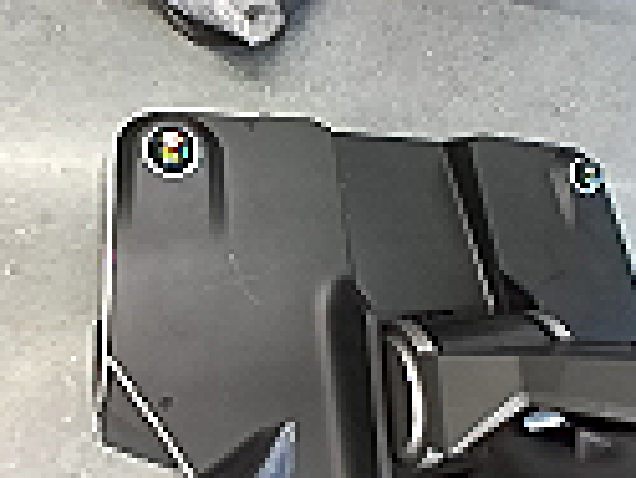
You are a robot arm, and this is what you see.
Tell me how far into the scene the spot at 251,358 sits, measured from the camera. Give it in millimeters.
433 mm
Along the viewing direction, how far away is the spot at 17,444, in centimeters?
65.3 cm
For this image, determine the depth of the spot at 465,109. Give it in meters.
0.979 m
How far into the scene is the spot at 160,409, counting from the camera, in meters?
0.406 m
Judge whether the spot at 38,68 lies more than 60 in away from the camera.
no
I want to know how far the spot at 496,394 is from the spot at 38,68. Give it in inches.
31.0 in
